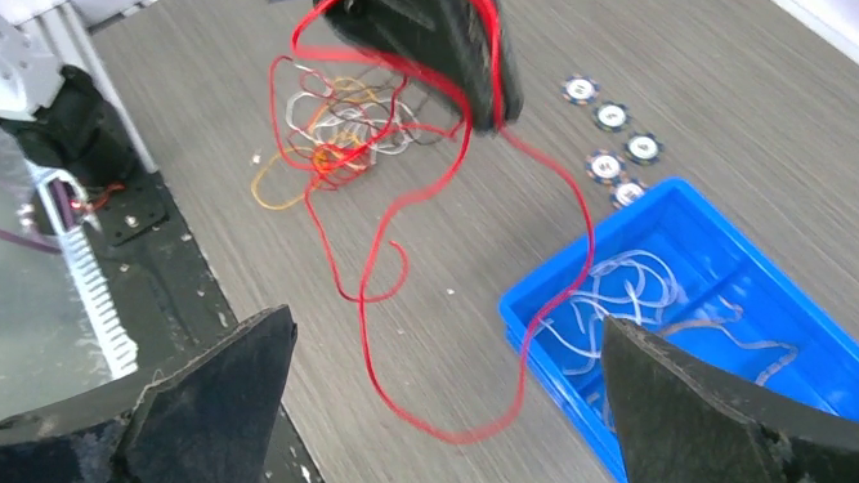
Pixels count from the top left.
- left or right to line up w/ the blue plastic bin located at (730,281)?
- right
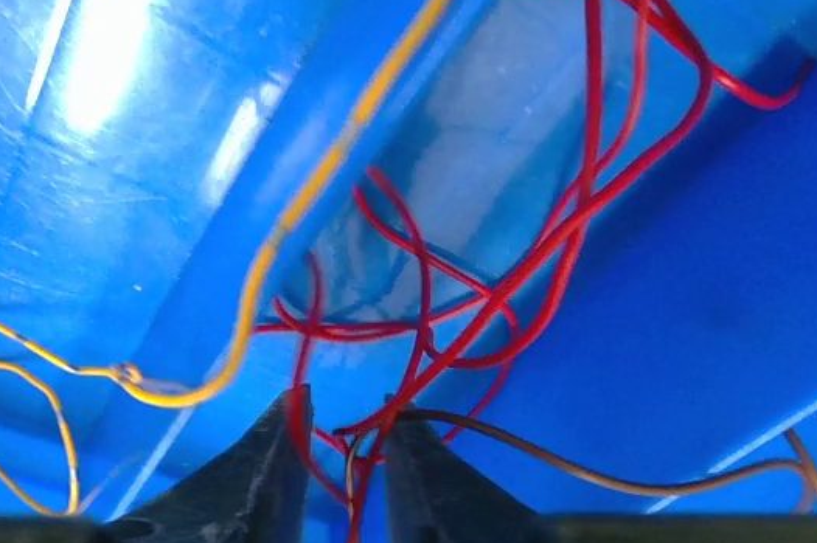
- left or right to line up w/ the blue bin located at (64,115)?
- left
